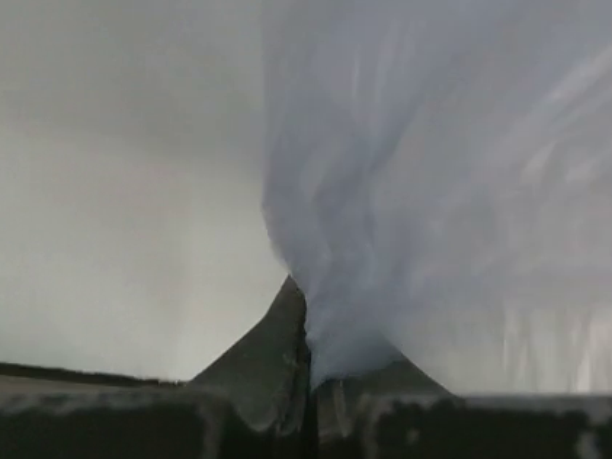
Input: Where along the depth axis is pixel (73, 64), counting from the camera? Tell me briefly.
Output: Maybe 0.143 metres.
Input: depth of pixel (77, 256)
Tell me briefly.
Output: I'd say 0.181 metres.
Input: For my depth test, please say which of pixel (506, 270) and pixel (387, 134) is the farther object. Tell me briefly.
Output: Pixel (506, 270) is farther.
Input: If I'm looking through this camera, how far away is pixel (505, 108)? Tell me briefly.
Output: It's about 0.146 metres away.
Input: Pixel (455, 153) is how far from the camera? Tell me briefly.
Output: The camera is 0.155 metres from pixel (455, 153).
Input: Range to pixel (339, 60)? Tell me briefly.
Output: 0.140 metres.
Input: How far are pixel (506, 270) and pixel (505, 108) from each other? Tell me briefly.
Output: Looks like 0.055 metres.
